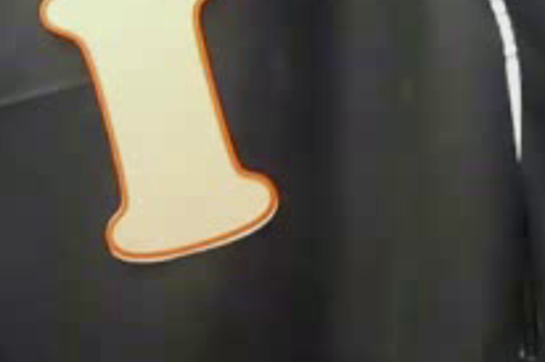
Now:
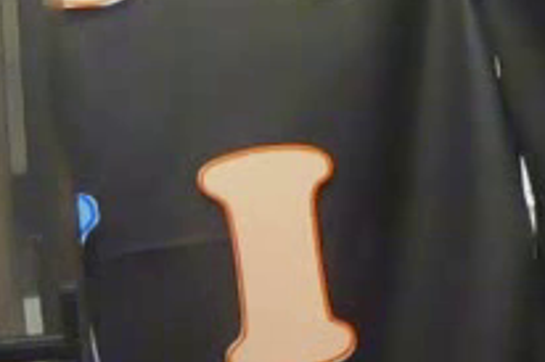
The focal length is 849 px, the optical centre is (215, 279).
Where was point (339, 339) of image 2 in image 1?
[256, 198]
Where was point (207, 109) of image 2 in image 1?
out of view
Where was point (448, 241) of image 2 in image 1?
[389, 65]
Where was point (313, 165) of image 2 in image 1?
out of view
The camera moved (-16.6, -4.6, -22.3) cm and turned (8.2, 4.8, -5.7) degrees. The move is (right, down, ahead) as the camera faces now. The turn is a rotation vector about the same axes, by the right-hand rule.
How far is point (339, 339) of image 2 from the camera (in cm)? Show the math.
Same point in image 1: (256, 198)
Lens distortion: too large to triangulate
Estimated depth ≈ 96.8 cm
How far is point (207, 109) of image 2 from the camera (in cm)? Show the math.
Same point in image 1: out of view, so can't triangulate
Estimated depth ≈ 93.9 cm
